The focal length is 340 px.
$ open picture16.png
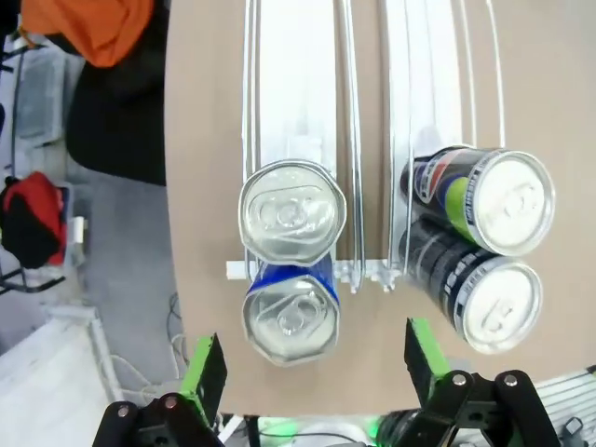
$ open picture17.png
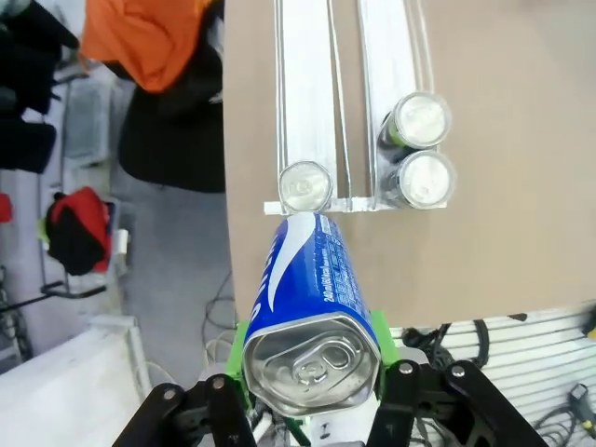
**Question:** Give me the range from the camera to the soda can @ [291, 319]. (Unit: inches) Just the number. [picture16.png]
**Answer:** 6.4

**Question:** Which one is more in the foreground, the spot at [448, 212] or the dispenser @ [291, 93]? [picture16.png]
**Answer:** spot at [448, 212]

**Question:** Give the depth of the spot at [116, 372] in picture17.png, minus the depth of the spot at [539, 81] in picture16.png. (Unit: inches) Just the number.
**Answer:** 43.4

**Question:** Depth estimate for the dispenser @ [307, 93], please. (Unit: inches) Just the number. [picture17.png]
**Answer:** 17.1

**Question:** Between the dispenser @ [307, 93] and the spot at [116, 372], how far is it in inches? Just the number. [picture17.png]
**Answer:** 61.1

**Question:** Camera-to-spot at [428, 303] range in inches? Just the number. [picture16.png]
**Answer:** 12.5

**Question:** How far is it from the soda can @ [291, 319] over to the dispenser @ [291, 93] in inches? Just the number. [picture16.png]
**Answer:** 7.9

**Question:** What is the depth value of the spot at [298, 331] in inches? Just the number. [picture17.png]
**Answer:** 4.4

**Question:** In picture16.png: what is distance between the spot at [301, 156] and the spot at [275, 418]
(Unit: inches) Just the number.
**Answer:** 16.5

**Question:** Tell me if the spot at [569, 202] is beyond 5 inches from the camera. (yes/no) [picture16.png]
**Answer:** yes

